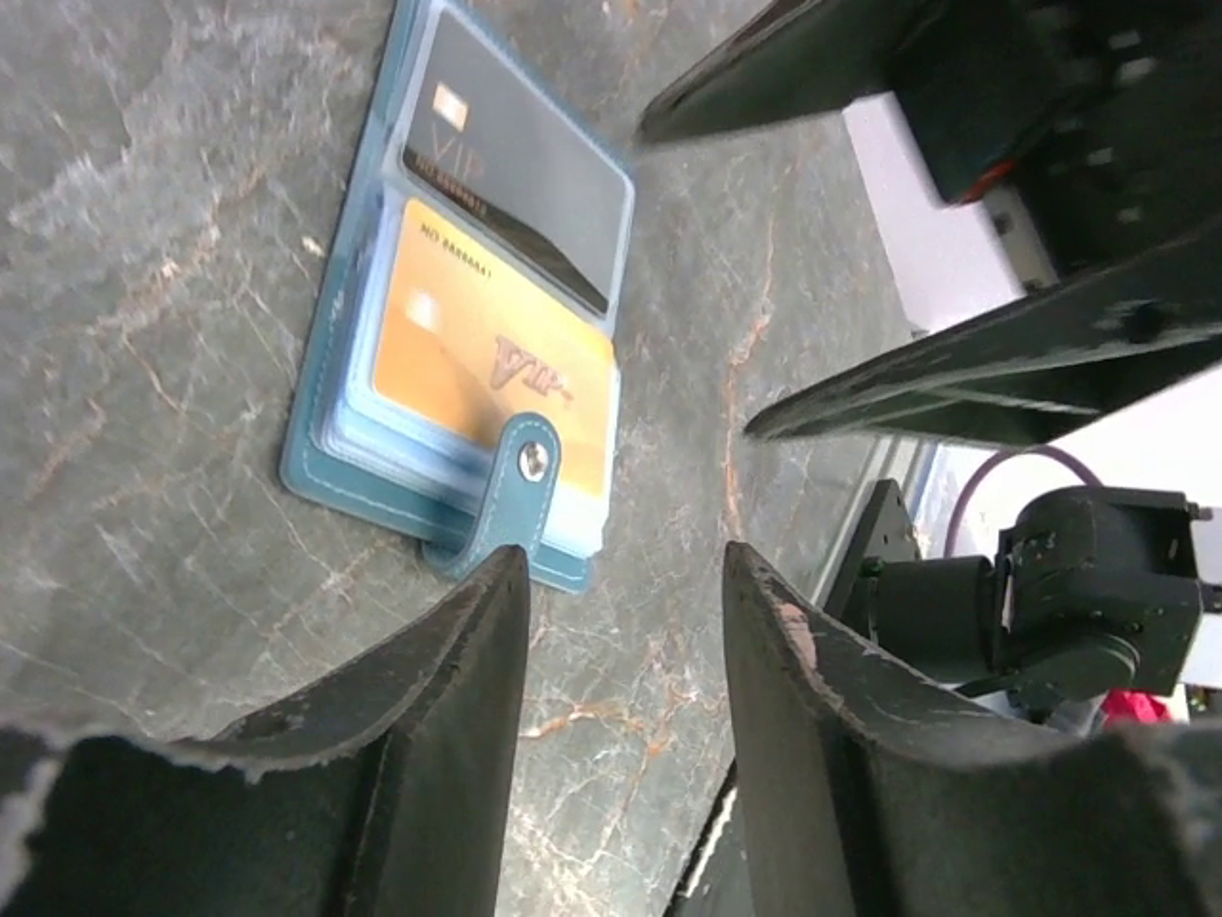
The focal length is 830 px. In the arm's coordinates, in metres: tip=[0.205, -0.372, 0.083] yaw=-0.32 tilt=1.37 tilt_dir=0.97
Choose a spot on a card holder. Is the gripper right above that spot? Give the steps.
Card holder: at (367, 449)
Going straight down, the gripper lands at: (370, 605)
Offset right in the picture ≈ -0.014 m
Offset up in the picture ≈ 0.031 m
Picture right, in the arm's axes = (cos(yaw), sin(yaw)) = (cos(-0.32), sin(-0.32)) = (0.949, -0.315)
Picture up, in the arm's axes = (-sin(yaw), cos(yaw)) = (0.315, 0.949)
Move = offset right · picture right + offset up · picture up = -0.014 · (0.949, -0.315) + 0.031 · (0.315, 0.949) = (-0.004, 0.034) m
Target = tip + move = (0.205, -0.372) + (-0.004, 0.034) = (0.201, -0.338) m
Length of the move = √((-0.004)² + 0.034²) = 0.034 m
Lined up (within 0.02 m)? 0.034 ≥ 0.02, so no
